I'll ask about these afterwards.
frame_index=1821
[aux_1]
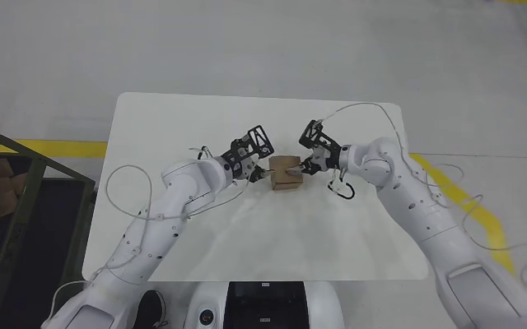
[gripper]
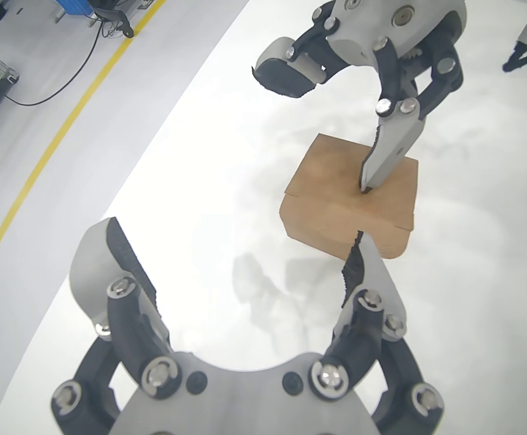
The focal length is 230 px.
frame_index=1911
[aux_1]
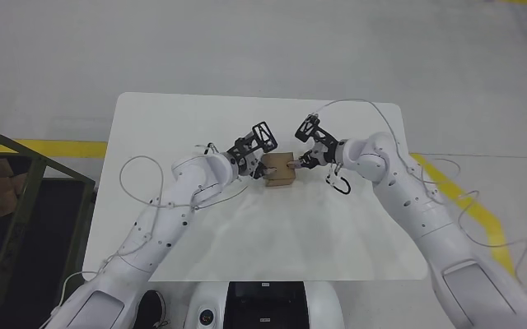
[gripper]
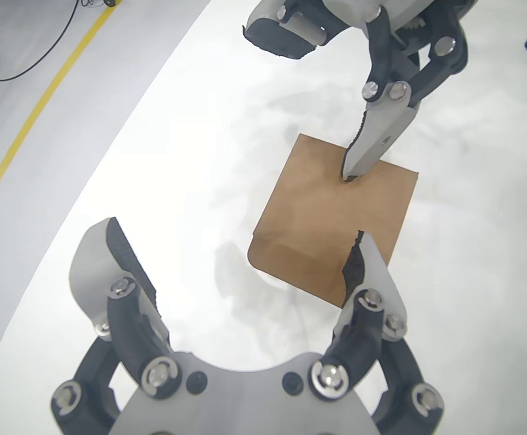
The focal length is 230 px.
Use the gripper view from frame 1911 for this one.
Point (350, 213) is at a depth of 146 millimeters.
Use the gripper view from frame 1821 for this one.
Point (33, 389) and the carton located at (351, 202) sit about 482 millimeters from each other.
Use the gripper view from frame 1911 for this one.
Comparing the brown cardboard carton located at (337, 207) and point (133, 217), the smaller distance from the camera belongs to the brown cardboard carton located at (337, 207).
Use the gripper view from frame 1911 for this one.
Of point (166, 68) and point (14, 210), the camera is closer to point (166, 68).
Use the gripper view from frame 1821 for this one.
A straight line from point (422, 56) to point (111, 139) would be 1540 millimeters long.
